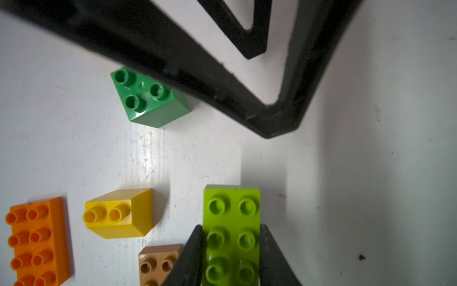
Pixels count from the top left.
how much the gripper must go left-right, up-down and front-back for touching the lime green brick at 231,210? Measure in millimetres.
1mm right, then 21mm up, then 3mm back
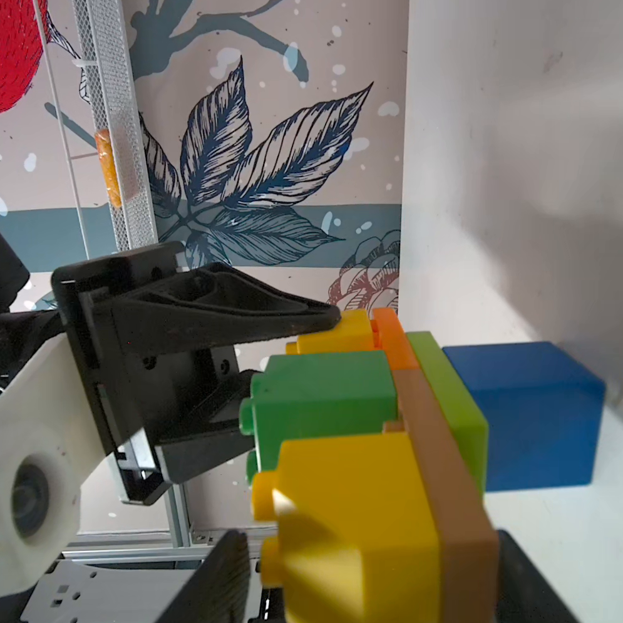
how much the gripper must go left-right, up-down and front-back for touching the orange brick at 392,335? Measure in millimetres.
10mm right, then 19mm up, then 58mm forward
